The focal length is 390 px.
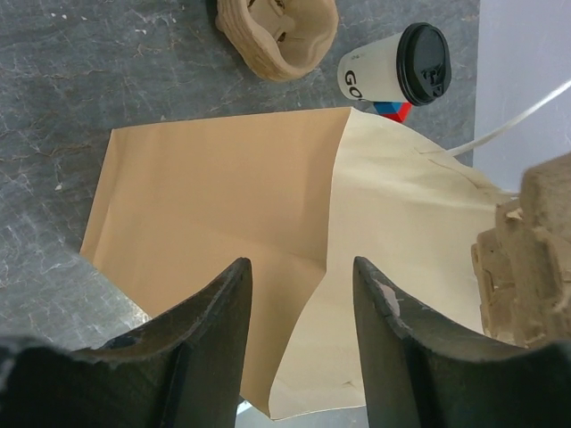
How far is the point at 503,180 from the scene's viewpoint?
76.6 cm

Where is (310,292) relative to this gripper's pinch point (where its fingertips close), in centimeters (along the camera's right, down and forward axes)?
(0.4, 1.2, 0.4)

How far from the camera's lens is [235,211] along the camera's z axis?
0.629ft

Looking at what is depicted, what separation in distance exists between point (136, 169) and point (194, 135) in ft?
0.235

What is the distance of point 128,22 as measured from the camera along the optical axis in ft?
1.099

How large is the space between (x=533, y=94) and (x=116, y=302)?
2.524 feet

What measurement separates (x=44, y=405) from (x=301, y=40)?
0.395 meters

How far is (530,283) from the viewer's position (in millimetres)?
114

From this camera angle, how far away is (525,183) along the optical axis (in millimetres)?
107

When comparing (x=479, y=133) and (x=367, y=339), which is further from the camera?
(x=479, y=133)

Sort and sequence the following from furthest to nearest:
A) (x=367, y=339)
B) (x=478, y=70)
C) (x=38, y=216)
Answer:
(x=478, y=70) > (x=38, y=216) > (x=367, y=339)

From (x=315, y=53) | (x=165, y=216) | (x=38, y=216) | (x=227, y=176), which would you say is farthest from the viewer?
(x=315, y=53)

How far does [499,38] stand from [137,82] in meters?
0.700

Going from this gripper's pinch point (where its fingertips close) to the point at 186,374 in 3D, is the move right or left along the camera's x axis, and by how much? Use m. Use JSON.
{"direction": "left", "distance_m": 0.022}

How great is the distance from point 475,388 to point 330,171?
119 mm

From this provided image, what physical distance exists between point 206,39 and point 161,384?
385 mm

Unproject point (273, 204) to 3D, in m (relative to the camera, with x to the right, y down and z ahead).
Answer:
(-0.005, -0.004, 0.177)

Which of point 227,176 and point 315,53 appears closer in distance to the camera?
point 227,176

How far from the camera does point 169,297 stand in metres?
0.210

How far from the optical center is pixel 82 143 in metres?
0.326

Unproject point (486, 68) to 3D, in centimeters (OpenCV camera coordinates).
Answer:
(40.4, -29.3, 74.9)

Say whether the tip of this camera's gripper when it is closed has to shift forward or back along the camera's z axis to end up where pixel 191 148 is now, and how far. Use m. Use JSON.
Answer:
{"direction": "forward", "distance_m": 0.085}

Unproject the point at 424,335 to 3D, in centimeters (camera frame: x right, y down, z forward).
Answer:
(2.7, 2.3, 7.2)

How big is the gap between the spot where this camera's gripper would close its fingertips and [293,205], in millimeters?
31

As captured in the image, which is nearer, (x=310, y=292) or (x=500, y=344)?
(x=500, y=344)

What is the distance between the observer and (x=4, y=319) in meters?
0.309

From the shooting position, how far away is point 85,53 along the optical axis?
0.318m
